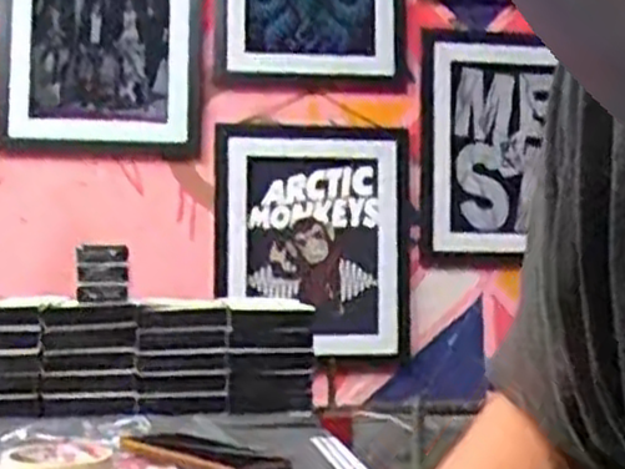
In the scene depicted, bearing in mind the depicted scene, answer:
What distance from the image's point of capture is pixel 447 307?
2032 millimetres

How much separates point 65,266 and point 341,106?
0.742 meters

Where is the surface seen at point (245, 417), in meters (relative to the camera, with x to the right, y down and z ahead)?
(-0.086, 0.233, 1.140)

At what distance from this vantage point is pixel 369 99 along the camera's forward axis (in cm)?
200.2

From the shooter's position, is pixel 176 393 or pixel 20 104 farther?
pixel 20 104

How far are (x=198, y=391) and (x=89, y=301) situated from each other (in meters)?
0.225

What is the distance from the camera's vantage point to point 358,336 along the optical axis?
6.584 ft

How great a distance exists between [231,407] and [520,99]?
1239mm

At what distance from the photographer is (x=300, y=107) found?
1982mm

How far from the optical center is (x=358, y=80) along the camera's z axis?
2006mm

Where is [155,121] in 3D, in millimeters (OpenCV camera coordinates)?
(-335, -241, 1905)

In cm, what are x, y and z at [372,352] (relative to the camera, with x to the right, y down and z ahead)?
(13.5, 26.5, 200.3)

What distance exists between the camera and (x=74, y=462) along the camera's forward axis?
76.7 centimetres

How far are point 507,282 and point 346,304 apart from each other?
1.219 ft

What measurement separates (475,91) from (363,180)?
0.340 m

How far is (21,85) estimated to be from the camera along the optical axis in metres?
1.866

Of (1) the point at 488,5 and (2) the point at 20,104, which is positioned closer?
(2) the point at 20,104

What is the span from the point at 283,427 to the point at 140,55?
1.052 metres

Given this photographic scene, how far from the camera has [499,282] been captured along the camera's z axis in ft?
6.685

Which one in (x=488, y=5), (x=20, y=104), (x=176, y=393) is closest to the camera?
(x=176, y=393)

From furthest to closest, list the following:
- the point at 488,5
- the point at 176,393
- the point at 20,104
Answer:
the point at 488,5 > the point at 20,104 > the point at 176,393

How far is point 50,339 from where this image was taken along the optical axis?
3.826 feet
